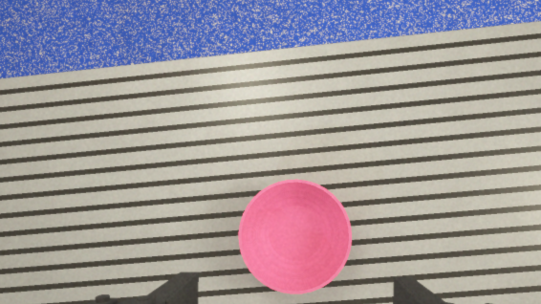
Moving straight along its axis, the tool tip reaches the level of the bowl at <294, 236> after 21 cm.
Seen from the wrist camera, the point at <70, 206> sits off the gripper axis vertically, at 2 cm up.
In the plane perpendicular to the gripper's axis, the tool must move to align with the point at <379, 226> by 10 cm to the right and 0 cm up.
